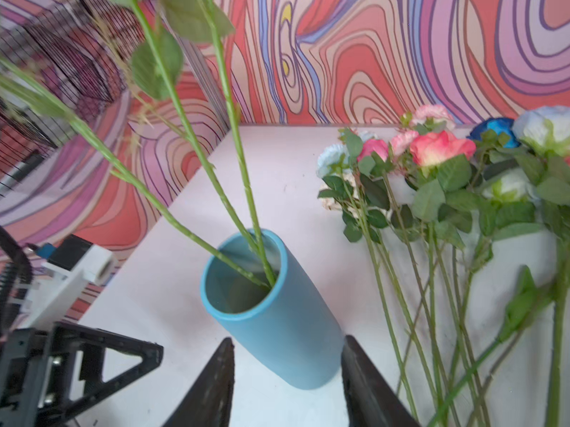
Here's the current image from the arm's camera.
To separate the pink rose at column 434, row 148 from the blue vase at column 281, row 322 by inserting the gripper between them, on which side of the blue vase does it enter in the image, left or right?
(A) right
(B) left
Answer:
A
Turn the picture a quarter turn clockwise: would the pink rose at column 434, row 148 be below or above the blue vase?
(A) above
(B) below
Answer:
B
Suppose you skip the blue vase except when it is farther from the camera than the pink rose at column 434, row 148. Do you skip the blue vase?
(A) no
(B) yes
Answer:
B
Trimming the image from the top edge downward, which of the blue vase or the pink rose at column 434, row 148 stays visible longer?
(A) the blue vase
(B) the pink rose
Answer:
A
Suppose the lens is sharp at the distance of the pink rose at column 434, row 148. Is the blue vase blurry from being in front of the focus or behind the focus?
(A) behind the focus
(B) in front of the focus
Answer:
B
